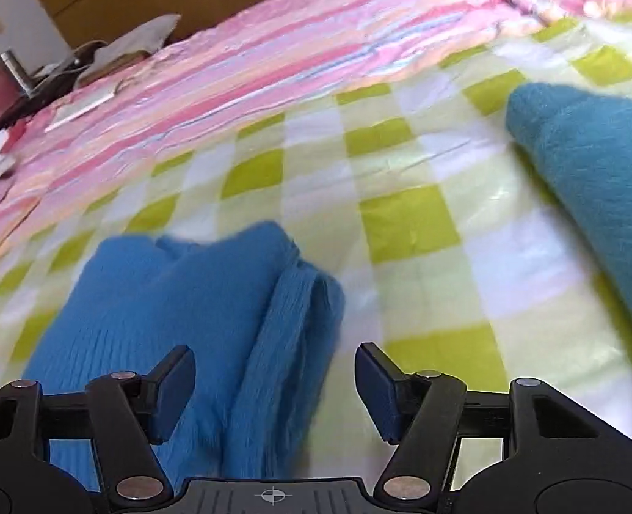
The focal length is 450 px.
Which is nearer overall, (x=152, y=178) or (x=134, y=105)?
(x=152, y=178)

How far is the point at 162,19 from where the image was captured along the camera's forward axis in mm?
1376

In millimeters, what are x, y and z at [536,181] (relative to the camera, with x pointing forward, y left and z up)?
(259, -138, 46)

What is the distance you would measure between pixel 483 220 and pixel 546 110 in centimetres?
7.6

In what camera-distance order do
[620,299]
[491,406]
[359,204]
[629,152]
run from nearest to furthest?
[491,406], [629,152], [620,299], [359,204]

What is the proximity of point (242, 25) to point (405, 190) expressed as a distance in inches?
31.36

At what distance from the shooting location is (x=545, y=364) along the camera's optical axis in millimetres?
188

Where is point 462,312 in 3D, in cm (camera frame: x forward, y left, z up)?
(22.7, -7.6, -2.8)

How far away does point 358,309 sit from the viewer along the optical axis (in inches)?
9.81

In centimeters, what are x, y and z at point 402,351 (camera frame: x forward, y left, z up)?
(22.2, -4.3, -4.7)

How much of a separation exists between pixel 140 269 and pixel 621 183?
28.7 centimetres

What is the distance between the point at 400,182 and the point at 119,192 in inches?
13.83

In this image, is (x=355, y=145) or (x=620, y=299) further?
(x=355, y=145)

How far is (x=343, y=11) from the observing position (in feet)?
2.270

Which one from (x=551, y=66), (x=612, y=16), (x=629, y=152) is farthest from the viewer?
(x=612, y=16)

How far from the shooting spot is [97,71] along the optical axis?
1.224m

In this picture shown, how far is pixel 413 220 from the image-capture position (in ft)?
0.932

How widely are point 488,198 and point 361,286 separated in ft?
0.324

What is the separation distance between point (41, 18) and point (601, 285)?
253.5cm

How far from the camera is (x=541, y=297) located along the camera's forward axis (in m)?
0.212

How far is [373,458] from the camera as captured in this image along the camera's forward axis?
7.46 inches

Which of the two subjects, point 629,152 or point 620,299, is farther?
point 620,299

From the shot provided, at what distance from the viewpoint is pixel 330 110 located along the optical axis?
43.5 centimetres
